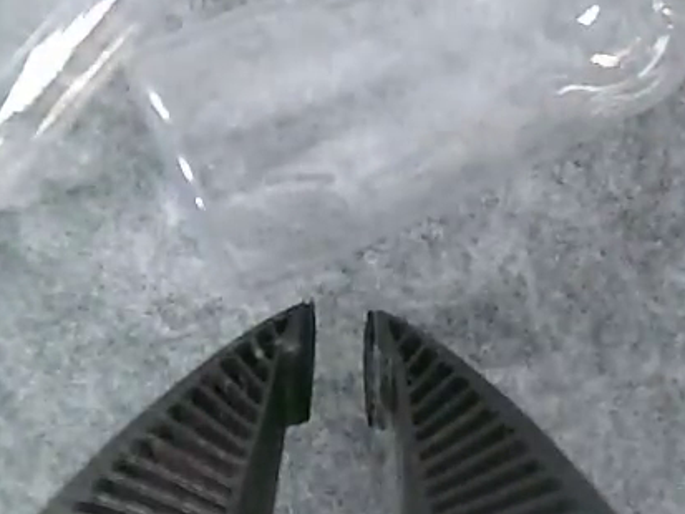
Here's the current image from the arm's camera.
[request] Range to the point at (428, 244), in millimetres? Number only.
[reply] 143
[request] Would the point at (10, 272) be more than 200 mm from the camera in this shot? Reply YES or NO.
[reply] NO
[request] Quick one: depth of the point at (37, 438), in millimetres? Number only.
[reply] 135
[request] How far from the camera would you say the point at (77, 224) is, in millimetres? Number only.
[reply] 137
